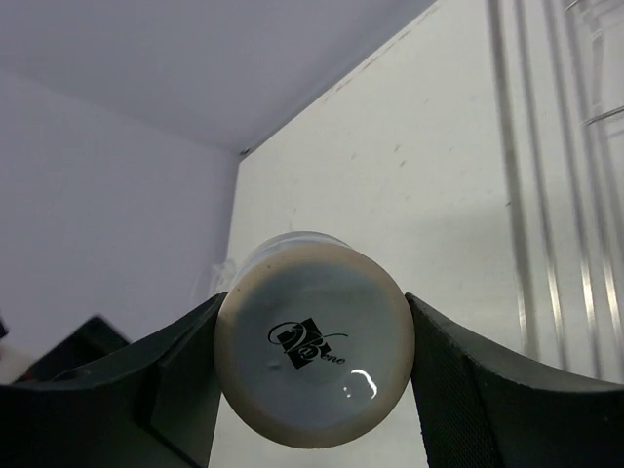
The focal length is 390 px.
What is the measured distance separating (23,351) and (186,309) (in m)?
0.306

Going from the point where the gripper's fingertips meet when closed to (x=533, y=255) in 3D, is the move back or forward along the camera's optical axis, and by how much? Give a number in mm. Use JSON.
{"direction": "forward", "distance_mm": 165}

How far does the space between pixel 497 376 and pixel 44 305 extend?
879 mm

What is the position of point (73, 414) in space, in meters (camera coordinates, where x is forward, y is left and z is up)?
(0.048, 0.031, -0.022)

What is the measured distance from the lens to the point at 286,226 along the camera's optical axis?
2.282 ft

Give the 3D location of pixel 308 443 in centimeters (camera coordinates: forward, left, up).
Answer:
(11.8, 0.3, -6.3)

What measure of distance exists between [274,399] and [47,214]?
835 millimetres

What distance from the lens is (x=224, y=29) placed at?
59.9cm

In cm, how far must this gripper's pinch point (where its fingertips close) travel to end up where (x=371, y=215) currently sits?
36.0

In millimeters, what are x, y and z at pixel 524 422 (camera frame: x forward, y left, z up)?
(55, -30, -27)

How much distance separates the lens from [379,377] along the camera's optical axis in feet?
0.402

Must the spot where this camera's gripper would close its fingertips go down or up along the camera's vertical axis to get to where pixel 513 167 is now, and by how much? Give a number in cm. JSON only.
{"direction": "up", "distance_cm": 8.4}

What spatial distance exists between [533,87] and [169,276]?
0.787 meters

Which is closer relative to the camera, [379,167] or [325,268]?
[325,268]

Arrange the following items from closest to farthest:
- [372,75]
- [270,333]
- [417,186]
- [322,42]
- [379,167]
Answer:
1. [270,333]
2. [417,186]
3. [379,167]
4. [372,75]
5. [322,42]

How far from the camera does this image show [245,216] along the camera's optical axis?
873mm

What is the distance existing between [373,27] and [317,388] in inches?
22.78

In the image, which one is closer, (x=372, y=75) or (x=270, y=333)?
(x=270, y=333)

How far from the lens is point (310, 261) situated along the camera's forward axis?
0.121 meters

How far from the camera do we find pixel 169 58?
2.217ft

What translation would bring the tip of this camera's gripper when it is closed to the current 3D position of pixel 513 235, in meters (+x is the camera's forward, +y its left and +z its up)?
(0.183, -0.170, 0.022)

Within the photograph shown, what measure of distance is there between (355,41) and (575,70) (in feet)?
1.196

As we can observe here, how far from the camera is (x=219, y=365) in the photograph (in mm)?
105

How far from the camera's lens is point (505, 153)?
1.164 feet

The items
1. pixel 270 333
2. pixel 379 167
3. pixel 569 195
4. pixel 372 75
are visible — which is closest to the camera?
pixel 270 333

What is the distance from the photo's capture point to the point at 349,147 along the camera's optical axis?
0.574m

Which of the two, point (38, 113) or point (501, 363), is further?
point (38, 113)
